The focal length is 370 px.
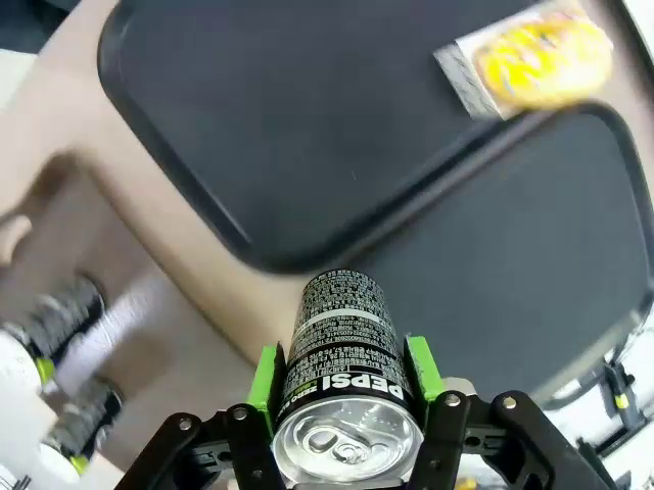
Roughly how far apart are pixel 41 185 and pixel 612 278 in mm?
557

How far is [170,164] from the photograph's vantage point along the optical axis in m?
0.26

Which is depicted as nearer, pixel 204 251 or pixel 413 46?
pixel 413 46

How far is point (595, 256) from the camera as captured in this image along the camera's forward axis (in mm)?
298

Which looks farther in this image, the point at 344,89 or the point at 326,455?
the point at 344,89

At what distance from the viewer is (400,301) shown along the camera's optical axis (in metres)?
0.31

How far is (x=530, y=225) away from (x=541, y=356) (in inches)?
5.97

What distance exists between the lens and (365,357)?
116 mm

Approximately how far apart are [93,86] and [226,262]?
187 mm

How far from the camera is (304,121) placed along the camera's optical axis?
0.819 feet

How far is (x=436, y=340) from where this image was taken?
1.062 ft

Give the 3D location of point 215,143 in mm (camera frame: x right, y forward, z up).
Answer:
(-88, 252, 89)

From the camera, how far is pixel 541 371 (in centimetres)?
34.8

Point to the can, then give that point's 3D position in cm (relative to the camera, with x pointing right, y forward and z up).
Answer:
(343, 347), at (0.3, 12.1, -2.8)

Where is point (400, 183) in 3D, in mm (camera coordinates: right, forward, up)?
(49, 269, 60)

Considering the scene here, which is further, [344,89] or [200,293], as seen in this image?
[200,293]

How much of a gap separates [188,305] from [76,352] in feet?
0.54

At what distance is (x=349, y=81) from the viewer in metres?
0.24
